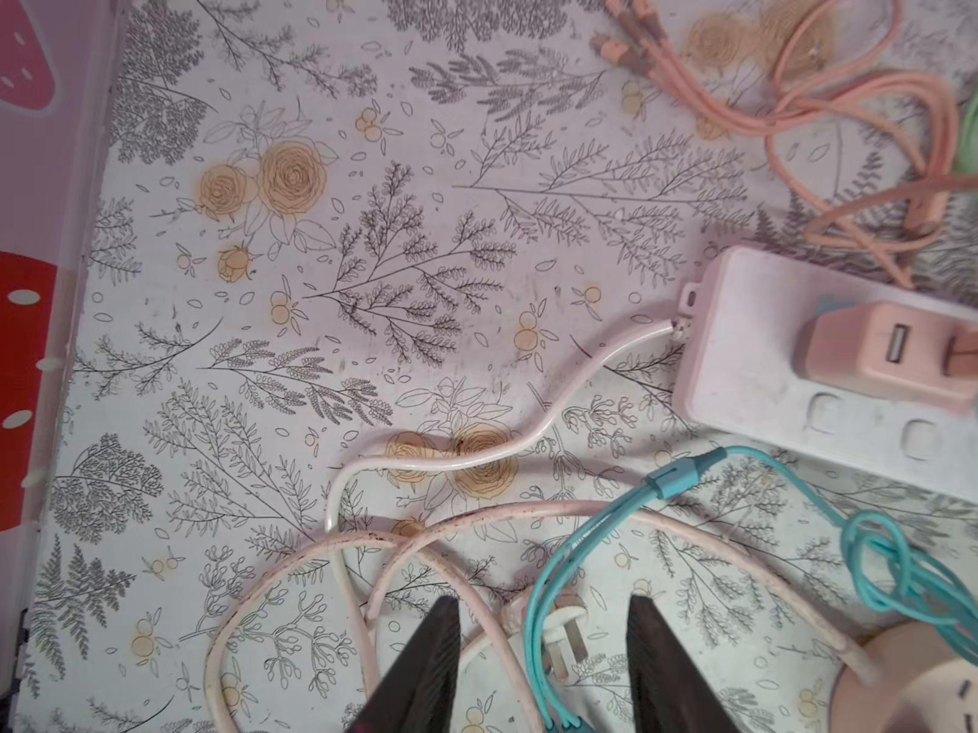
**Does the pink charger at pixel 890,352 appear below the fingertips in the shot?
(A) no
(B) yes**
A

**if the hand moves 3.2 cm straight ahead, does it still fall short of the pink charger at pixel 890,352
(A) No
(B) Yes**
B

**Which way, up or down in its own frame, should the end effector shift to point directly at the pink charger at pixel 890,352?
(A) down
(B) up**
B

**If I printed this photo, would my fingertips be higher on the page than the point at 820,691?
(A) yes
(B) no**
A

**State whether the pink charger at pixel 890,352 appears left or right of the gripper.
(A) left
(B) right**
B

